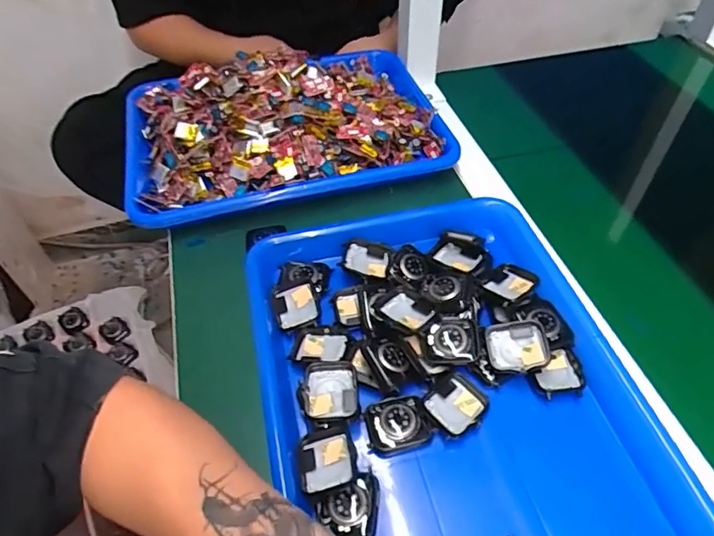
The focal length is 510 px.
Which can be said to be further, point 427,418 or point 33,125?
point 33,125

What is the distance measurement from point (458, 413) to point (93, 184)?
2.324 ft

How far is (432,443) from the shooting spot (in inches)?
13.78

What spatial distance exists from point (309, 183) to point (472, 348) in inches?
8.60

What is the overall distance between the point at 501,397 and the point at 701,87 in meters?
0.653

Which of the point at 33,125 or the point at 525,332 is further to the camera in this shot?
the point at 33,125

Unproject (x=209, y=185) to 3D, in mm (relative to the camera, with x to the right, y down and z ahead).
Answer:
(-149, -84, 519)

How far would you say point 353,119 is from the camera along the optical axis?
1.686 feet

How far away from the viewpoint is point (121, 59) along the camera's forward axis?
1.175m

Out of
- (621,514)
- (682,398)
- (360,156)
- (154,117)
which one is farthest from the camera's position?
(682,398)

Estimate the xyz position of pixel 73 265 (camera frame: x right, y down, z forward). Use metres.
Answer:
(-0.777, -0.007, 1.402)

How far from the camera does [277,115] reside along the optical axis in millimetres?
515

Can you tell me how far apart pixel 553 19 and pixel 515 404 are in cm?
124.1

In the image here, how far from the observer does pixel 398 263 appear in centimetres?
43.3

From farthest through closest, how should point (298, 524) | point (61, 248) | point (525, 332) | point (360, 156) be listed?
point (61, 248) > point (360, 156) > point (525, 332) > point (298, 524)

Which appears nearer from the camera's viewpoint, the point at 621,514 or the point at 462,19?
the point at 621,514

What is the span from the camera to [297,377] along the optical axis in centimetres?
38.4

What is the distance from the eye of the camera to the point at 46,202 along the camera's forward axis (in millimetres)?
1315

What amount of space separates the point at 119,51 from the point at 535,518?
1223mm

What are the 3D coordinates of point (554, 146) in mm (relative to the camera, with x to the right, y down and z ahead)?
(310, -191, 802)

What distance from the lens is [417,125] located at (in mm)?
541

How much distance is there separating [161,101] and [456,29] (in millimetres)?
869

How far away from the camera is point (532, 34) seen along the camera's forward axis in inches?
52.13
